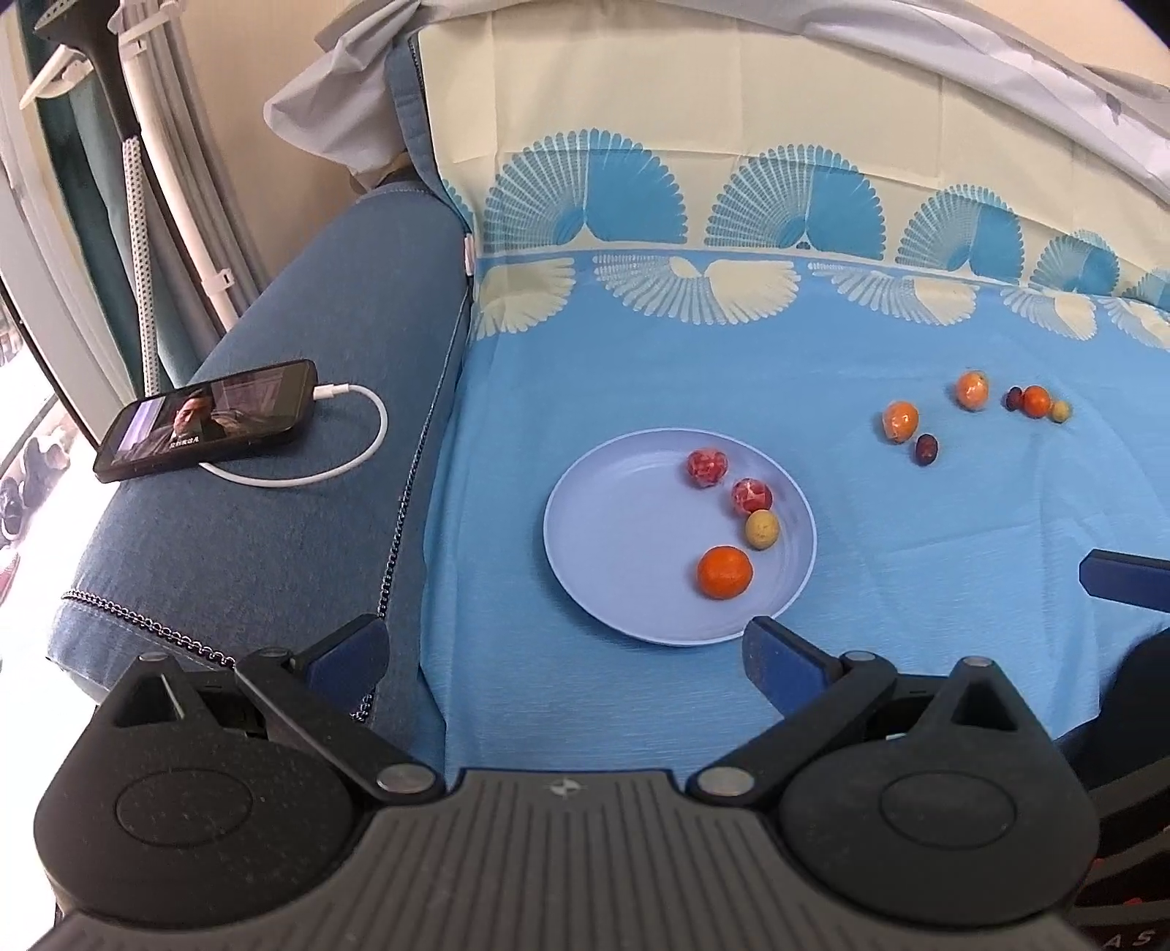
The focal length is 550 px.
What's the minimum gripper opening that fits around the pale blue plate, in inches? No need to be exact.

roughly 8 in

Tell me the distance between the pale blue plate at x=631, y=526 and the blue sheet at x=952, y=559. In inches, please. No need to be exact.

roughly 11 in

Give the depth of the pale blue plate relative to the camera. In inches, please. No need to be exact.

roughly 16 in

